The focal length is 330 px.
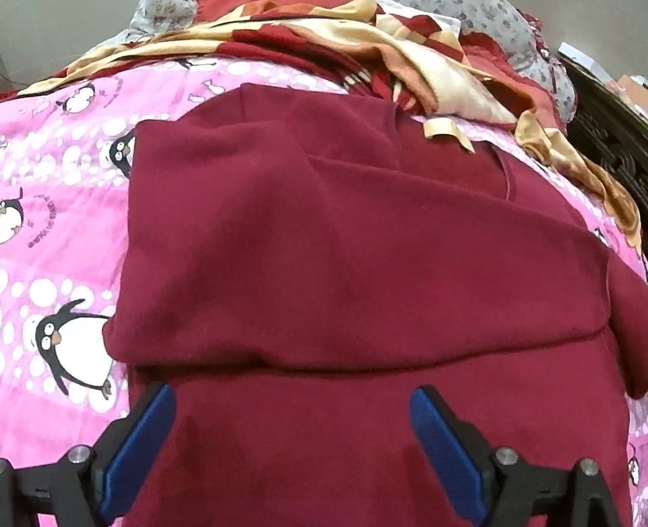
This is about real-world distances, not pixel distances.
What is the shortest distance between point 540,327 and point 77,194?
1.065 ft

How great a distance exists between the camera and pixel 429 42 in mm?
401

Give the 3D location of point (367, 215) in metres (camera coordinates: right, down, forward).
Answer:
(0.026, -0.029, 0.194)

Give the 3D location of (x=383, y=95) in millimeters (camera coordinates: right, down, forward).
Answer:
(54, -147, 255)

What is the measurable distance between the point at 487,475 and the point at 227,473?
0.099 m

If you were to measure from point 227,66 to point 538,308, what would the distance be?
1.029ft

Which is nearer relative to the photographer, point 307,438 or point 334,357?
point 307,438

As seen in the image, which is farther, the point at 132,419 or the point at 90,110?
the point at 90,110

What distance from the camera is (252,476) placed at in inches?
4.32

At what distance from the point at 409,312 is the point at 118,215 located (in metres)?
0.182

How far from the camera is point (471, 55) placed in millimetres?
669

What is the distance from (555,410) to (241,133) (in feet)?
0.862

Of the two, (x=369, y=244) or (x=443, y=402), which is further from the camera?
(x=369, y=244)

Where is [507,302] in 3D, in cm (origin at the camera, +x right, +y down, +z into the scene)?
(12.1, 2.2, 18.8)

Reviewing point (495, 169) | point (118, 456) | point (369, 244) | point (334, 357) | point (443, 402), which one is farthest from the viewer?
point (495, 169)

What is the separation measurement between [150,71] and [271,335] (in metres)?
0.253

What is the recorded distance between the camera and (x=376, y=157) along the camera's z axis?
0.681 feet

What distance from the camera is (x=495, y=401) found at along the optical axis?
15.5 centimetres

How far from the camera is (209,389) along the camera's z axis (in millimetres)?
126

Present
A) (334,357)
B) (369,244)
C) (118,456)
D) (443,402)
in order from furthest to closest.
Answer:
1. (369,244)
2. (334,357)
3. (443,402)
4. (118,456)

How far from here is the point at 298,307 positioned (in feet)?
0.505

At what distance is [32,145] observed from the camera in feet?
0.565

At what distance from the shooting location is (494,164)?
236 millimetres
